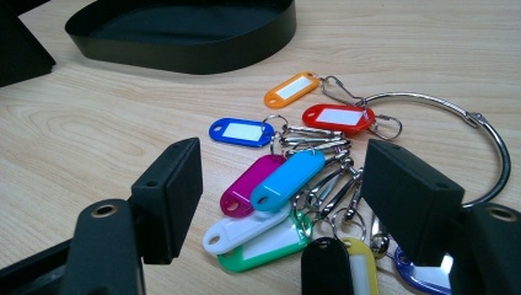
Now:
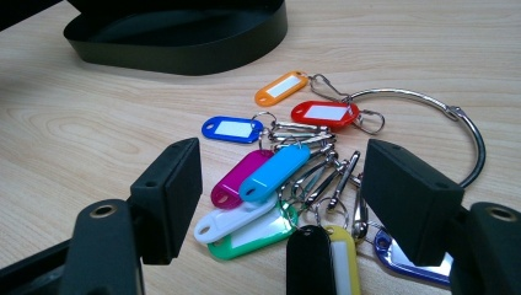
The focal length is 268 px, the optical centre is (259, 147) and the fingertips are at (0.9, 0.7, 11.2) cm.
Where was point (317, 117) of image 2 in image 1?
[330, 121]
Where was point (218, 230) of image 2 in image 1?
[228, 240]
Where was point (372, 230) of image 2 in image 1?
[392, 244]
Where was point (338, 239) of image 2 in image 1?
[356, 252]
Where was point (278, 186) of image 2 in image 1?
[292, 194]
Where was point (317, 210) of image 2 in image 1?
[334, 221]
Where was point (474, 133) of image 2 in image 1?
[497, 141]
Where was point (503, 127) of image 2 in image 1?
out of view
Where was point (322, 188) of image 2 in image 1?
[339, 198]
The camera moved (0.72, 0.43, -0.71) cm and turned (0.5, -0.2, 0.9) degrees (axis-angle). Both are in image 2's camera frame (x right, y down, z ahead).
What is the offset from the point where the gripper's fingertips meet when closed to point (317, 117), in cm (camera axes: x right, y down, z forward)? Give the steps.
Same point in image 1: (330, 121)
Lens distortion: small
Without the rotation = (330, 121) rotated by (-0.5, 0.2, -0.9) degrees = (331, 122)
Parallax in x = 331 - 317 = 14 px
Pixels from centre = 331 - 259 = 72 px
Depth = (focal length * move right - pixels from centre * move ahead) / parallax = (268 * 0.72 - 72 * (-0.71)) / 14 = (192.96 - (-51.12)) / 14 = 244.08 / 14 = 17.4 cm
Right of the camera = (x - centre x) * depth / focal length = (317 - 259) * 17.4 / 268 = 3.8 cm
Down from the camera = (y - centre y) * depth / focal length = (117 - 147) * 17.4 / 268 = -1.9 cm
From the fingertips = (right, down, depth) - fingertips = (3.8, -1.9, 17.4) - (0.9, 0.7, 11.2) = (2.9, -2.6, 6.2) cm
Would the fingertips close on that exact spot? no
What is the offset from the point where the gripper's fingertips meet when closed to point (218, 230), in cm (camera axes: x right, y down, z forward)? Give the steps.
Same point in image 1: (228, 240)
Lens distortion: small
Without the rotation = (228, 240) rotated by (-0.5, 0.2, -0.9) degrees = (230, 243)
Parallax in y = 243 - 230 = 13 px
Pixels from centre = 243 - 147 = 96 px
Depth = (focal length * move down - pixels from centre * move ahead) / parallax = (268 * 0.43 - 96 * (-0.71)) / 13 = (115.24 - (-68.16)) / 13 = 183.4 / 13 = 14.1 cm
Right of the camera = (x - centre x) * depth / focal length = (218 - 259) * 14.1 / 268 = -2.2 cm
Down from the camera = (y - centre y) * depth / focal length = (230 - 147) * 14.1 / 268 = 4.4 cm
From the fingertips = (right, down, depth) - fingertips = (-2.2, 4.4, 14.1) - (0.9, 0.7, 11.2) = (-3.1, 3.7, 2.9) cm
Would the fingertips close on that exact spot? no
